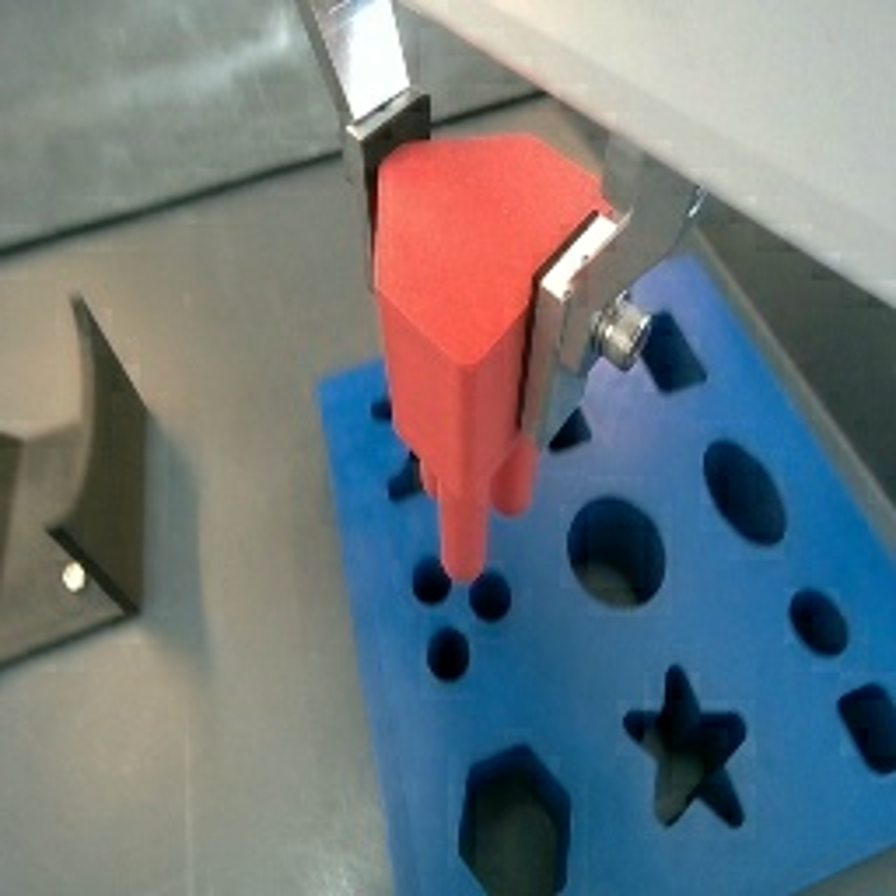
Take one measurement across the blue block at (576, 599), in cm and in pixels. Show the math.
True span ≈ 22.9 cm
Edges: (358, 634), (884, 550)
Span in pixels = √((884 - 358)² + (634 - 550)²) = 533 px
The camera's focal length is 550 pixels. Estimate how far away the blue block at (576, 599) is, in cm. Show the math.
Distance = focal length × true span / span in pixels = 550 × 22.9 / 533 = 23.6 cm
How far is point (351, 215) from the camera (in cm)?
44.5
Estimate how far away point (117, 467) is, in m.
0.30
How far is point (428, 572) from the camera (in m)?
0.25
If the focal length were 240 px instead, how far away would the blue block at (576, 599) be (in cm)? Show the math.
Distance = focal length × true span / span in pixels = 240 × 22.9 / 533 = 10.3 cm
